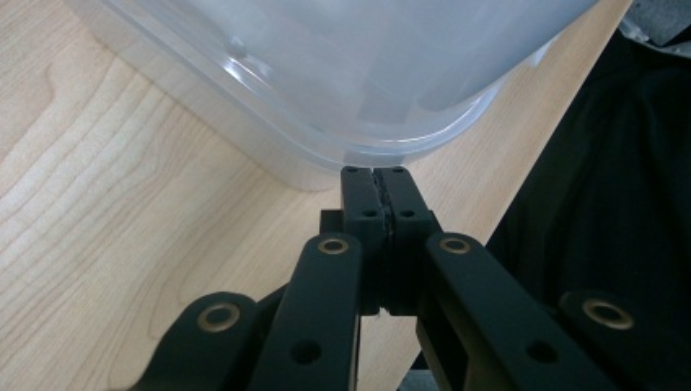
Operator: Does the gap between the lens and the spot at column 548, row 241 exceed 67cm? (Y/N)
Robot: N
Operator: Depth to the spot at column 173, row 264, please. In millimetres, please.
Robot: It's about 187mm away.
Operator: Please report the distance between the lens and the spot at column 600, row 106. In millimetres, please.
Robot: 300mm, roughly.
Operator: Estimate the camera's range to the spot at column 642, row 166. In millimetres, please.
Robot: It's 246mm away.
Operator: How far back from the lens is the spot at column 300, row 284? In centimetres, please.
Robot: Around 6.6cm.
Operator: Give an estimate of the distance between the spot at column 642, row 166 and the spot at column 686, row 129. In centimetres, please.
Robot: The distance is about 3.8cm.
